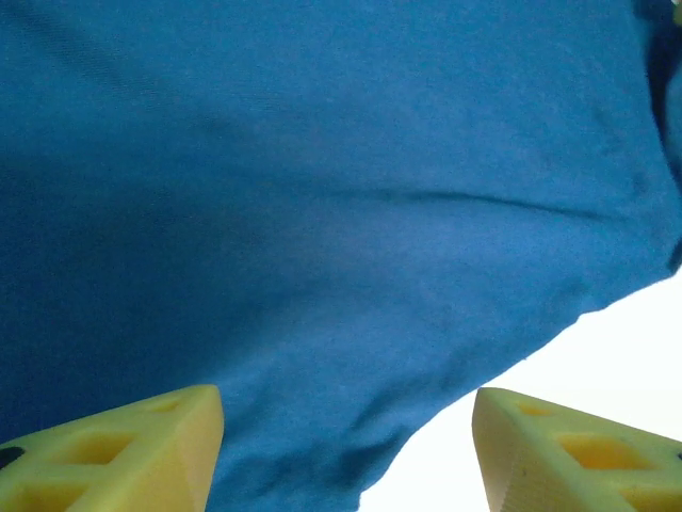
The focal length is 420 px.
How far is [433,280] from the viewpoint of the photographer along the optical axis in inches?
7.28

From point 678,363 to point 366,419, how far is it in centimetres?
25.0

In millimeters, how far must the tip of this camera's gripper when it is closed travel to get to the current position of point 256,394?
61

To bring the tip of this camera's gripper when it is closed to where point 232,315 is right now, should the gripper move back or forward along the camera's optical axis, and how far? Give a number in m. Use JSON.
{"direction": "forward", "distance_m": 0.050}

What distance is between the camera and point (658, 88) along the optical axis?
0.274 metres

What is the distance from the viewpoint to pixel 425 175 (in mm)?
189

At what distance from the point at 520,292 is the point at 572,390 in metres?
0.069

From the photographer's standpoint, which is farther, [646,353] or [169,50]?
[646,353]

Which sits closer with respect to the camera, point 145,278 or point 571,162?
point 145,278

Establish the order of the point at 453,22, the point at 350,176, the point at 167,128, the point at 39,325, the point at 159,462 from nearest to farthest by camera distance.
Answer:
the point at 159,462 < the point at 39,325 < the point at 167,128 < the point at 350,176 < the point at 453,22

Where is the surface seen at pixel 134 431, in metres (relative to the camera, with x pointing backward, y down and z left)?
(-0.070, 0.030, 0.035)

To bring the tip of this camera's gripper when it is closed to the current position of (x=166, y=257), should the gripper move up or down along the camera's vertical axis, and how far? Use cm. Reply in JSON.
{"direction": "up", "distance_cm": 3.4}

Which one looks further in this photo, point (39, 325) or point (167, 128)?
point (167, 128)

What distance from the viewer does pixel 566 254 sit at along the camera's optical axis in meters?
0.228

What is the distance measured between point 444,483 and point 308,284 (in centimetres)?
11.0

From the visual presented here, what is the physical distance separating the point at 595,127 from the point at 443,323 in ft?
0.555

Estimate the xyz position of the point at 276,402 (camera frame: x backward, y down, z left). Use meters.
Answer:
(-0.148, 0.053, 0.023)

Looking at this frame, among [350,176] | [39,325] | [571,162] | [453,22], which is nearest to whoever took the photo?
[39,325]

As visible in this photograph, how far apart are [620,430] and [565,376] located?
0.177m

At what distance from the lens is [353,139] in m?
0.173

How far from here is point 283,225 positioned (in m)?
0.155

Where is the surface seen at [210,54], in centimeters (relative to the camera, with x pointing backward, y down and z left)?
(-14.8, -7.2, 4.7)

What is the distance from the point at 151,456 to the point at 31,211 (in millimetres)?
95

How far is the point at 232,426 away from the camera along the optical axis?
0.460 feet

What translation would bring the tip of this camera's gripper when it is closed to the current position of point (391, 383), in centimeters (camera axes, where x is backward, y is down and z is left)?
(-7.8, 1.9, -2.0)

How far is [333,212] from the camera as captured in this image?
16.6cm

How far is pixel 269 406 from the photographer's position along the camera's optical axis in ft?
0.481
